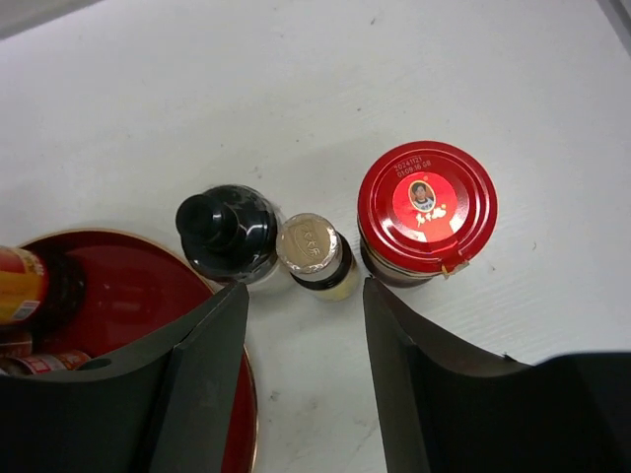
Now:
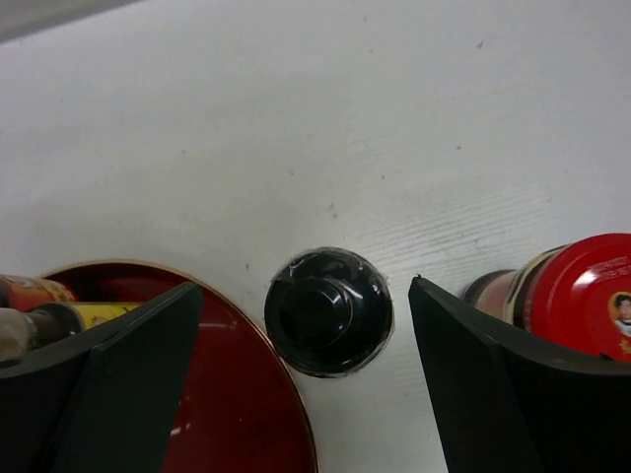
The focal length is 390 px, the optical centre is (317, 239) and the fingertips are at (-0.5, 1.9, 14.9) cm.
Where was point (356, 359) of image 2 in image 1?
[247, 262]
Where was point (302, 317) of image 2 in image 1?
[193, 223]
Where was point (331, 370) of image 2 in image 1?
[232, 273]
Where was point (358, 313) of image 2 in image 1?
[245, 228]
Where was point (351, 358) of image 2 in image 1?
[245, 263]
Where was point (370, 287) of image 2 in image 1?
[256, 208]
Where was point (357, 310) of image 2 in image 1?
[244, 226]
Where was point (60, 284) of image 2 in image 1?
[33, 254]
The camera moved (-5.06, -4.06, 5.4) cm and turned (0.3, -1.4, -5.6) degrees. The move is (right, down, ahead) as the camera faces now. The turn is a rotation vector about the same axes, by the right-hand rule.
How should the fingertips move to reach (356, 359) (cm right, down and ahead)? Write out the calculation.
In image 1: (247, 262)
Lens distortion: small
Corrected for the turn = (247, 262) rotated by (-0.3, 1.4, 5.6) degrees = (255, 257)
Disparity in y = 257 - 359 = -102 px
Pixels from centre = 257 - 239 = 18 px
Depth = (focal length * move down - pixels from centre * move ahead) / disparity = (390 * (-4.06) - 18 * 5.4) / (-102) = (-1583.4 - 97.2) / (-102) = -1680.6 / (-102) = 16.5 cm
Right of the camera = (x - centre x) * depth / focal length = (356 - 317) * 16.5 / 390 = 1.6 cm
Down from the camera = (y - centre y) * depth / focal length = (359 - 239) * 16.5 / 390 = 5.1 cm
Offset = (right, down, depth) - fingertips = (1.6, 5.1, 16.5) - (-0.5, 1.9, 14.9) = (2.1, 3.2, 1.6) cm
Between the fingers? no
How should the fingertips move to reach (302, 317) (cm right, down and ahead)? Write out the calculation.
In image 1: (193, 223)
Lens distortion: small
Corrected for the turn = (193, 223) rotated by (-0.3, 1.4, 5.6) degrees = (205, 214)
Disparity in y = 214 - 317 = -103 px
Pixels from centre = 214 - 239 = -25 px
Depth = (focal length * move down - pixels from centre * move ahead) / disparity = (390 * (-4.06) - (-25) * 5.4) / (-103) = (-1583.4 - (-135)) / (-103) = -1448.4 / (-103) = 14.1 cm
Right of the camera = (x - centre x) * depth / focal length = (302 - 317) * 14.1 / 390 = -0.5 cm
Down from the camera = (y - centre y) * depth / focal length = (317 - 239) * 14.1 / 390 = 2.8 cm
Offset = (right, down, depth) - fingertips = (-0.5, 2.8, 14.1) - (-0.5, 1.9, 14.9) = (0.0, 0.9, -0.8) cm
Between the fingers? yes
